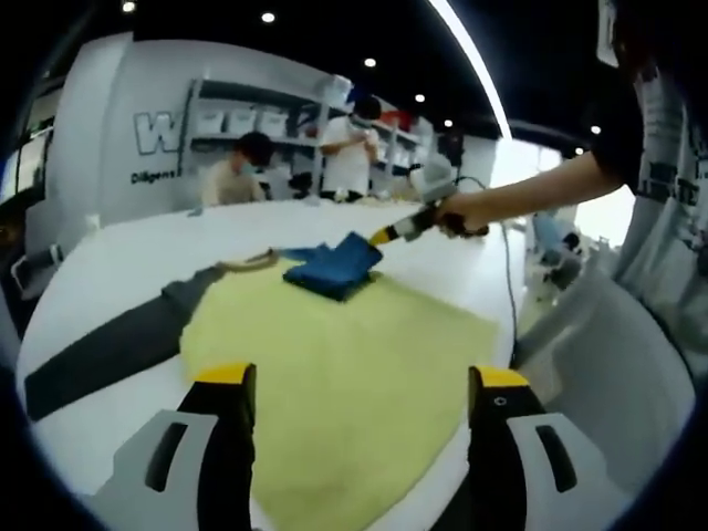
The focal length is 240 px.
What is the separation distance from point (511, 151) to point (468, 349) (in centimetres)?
549.6

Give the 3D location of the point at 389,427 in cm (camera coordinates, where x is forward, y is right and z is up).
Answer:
(16.3, 2.5, -13.6)

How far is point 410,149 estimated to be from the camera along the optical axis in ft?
13.660

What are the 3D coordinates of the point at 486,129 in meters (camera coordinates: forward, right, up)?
(4.139, 2.872, 3.082)

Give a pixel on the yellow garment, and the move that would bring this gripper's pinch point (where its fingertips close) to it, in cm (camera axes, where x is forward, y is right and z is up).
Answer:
[333, 366], offset (9.9, -2.4, -5.2)

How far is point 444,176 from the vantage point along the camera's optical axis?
342mm

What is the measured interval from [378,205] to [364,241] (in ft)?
3.443

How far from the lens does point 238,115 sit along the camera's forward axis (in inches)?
67.10

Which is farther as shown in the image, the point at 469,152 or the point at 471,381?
the point at 469,152

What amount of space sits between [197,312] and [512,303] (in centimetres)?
54.3

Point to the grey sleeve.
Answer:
[105,354]

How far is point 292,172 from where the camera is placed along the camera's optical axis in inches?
114.88

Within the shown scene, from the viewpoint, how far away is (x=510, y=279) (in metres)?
0.536

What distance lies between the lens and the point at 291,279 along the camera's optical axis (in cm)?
36.6

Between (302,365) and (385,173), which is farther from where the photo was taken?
(385,173)

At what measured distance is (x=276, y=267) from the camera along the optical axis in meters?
0.415

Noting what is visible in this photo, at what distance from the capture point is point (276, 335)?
0.819 ft

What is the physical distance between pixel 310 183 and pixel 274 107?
3.919 ft

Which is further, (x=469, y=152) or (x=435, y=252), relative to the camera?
(x=469, y=152)
